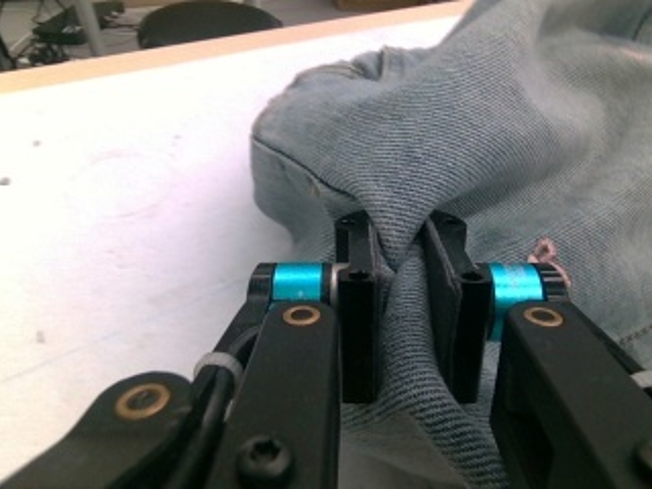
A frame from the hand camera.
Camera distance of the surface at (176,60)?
around 33 centimeters
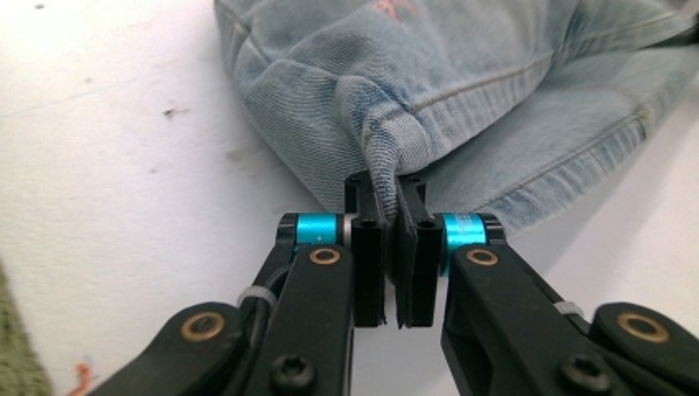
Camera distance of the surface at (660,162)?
around 23 centimeters
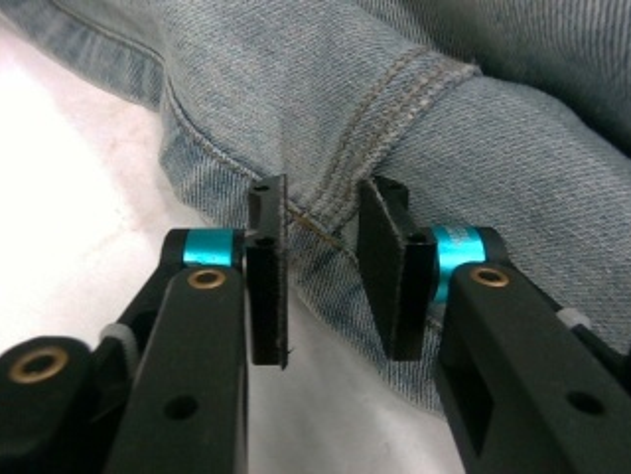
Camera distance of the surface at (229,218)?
around 13 centimeters
